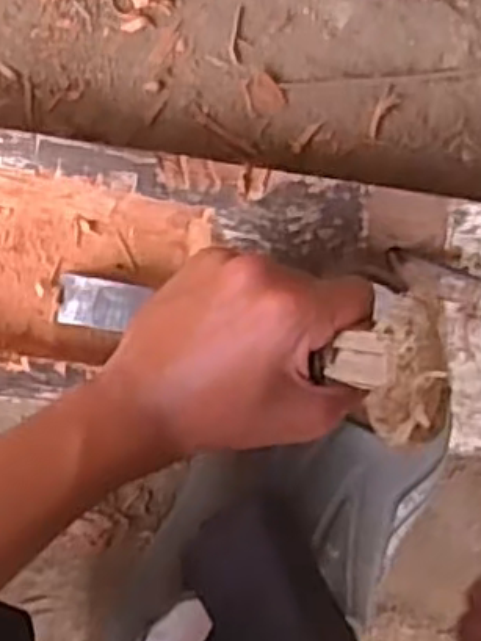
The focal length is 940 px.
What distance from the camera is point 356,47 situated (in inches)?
21.97

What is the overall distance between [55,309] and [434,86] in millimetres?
267

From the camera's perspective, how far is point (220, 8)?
53.4 centimetres

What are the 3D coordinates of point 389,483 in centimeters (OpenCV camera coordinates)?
(7.1, 7.8, 48.5)

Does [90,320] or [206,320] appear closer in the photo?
[206,320]

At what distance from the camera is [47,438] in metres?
0.384

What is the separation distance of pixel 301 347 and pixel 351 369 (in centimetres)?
2.8

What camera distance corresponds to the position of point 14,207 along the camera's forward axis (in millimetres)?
484

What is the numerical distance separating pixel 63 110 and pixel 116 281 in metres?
0.104

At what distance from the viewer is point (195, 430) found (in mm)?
415

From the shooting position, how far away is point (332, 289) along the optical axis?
1.367 ft

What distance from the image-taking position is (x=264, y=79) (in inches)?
21.42

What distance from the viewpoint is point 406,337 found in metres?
0.393

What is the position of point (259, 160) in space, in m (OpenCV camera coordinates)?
(0.011, -0.095, 0.554)

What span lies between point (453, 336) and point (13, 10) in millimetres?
303

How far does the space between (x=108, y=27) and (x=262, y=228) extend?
0.147m

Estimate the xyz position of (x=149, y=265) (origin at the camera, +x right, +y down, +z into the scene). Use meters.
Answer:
(-0.050, -0.030, 0.511)

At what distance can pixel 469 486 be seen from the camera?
608 millimetres
